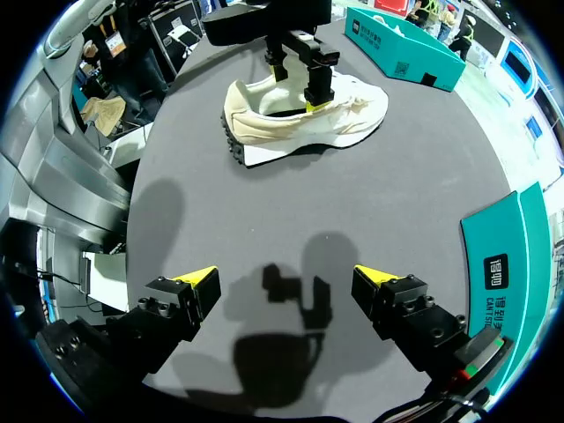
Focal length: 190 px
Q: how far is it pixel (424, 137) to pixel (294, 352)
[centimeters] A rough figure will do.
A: I get 44 cm.
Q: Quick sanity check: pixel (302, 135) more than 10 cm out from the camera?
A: yes
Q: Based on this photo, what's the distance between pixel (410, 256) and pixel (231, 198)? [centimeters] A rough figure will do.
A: Estimated: 28 cm.
